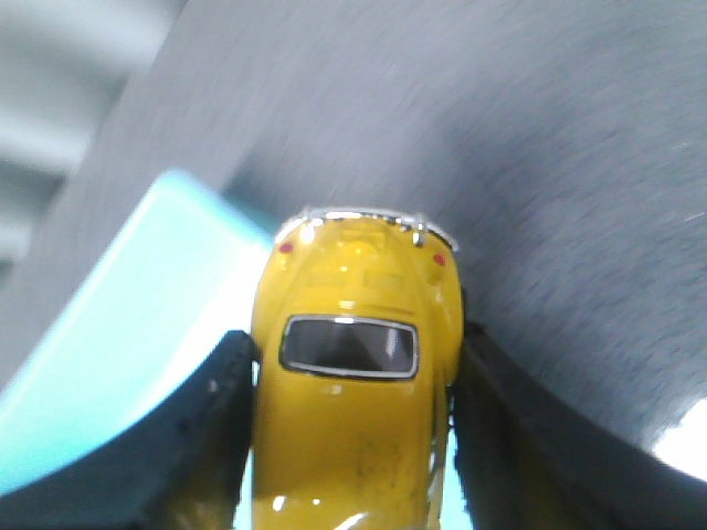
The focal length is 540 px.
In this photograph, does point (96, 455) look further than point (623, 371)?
No

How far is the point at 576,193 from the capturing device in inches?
11.59

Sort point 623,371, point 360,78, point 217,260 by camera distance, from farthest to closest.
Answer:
point 360,78 → point 217,260 → point 623,371

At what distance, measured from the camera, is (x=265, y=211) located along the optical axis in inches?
14.37

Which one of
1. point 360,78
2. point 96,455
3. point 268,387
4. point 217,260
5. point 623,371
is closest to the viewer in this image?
point 96,455

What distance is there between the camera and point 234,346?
0.100 meters

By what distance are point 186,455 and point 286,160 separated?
12.19 inches

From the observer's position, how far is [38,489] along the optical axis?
0.061 metres

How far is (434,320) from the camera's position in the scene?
98 millimetres

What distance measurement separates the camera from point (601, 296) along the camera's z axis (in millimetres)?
283

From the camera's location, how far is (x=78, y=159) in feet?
1.337

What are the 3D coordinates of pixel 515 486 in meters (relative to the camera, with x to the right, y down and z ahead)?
(0.017, 0.026, 0.059)

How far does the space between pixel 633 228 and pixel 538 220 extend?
46 millimetres

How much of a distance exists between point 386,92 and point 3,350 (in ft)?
1.192

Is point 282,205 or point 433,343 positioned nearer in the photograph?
point 433,343

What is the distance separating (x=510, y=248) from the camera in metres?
0.303

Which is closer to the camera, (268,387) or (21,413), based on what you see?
(268,387)

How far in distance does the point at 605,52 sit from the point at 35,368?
1.124 ft

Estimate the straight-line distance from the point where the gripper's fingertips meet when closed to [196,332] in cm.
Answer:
26.2

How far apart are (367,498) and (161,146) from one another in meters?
0.376

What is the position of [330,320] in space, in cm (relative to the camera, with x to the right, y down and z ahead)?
(-0.4, 1.3, 8.9)

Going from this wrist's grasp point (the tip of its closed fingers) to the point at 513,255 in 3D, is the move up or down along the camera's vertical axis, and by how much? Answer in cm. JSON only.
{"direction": "up", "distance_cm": 2.6}

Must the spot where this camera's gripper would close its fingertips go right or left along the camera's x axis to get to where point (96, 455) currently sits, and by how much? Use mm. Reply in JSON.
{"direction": "left", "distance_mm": 32}

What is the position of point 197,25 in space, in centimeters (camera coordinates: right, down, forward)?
(-11.8, -16.4, 41.4)

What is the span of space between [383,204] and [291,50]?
0.133m

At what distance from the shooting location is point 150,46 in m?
0.415

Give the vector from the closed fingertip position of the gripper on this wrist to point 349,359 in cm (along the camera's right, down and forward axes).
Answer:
(0.0, -1.4, -3.0)
